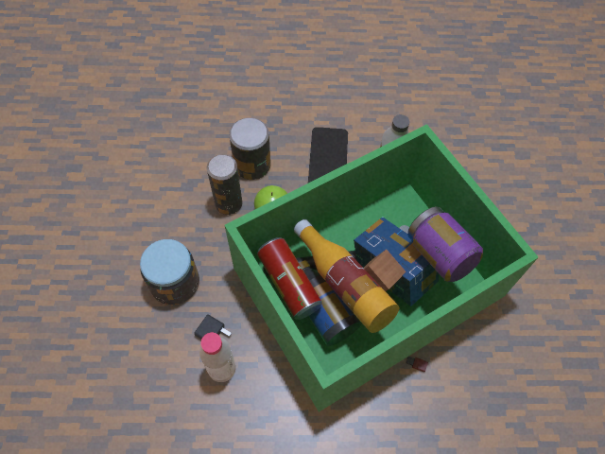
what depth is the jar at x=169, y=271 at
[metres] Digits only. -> 0.993
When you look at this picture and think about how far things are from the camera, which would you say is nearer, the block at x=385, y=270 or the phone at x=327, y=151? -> block
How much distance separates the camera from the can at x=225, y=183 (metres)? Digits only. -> 1.050
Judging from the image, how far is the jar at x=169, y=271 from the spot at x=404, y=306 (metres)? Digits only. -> 0.414
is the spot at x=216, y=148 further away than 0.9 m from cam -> yes
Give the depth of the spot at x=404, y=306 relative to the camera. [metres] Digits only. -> 1.068
